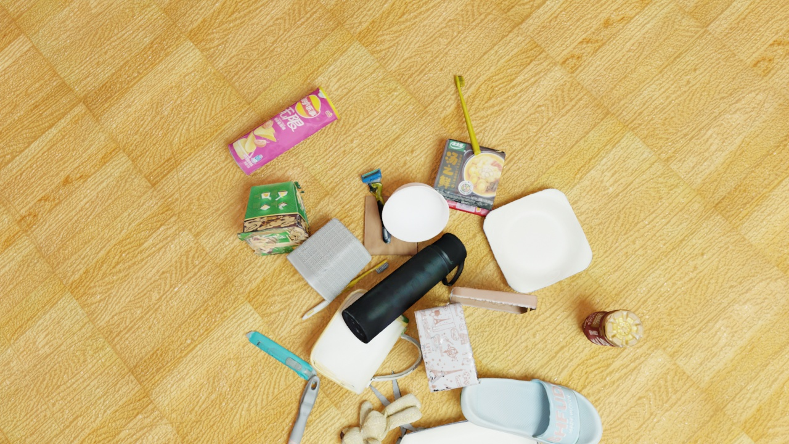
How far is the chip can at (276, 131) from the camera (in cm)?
108.0
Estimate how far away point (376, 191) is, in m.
1.04
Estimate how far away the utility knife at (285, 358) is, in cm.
103.5
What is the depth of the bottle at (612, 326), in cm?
92.2
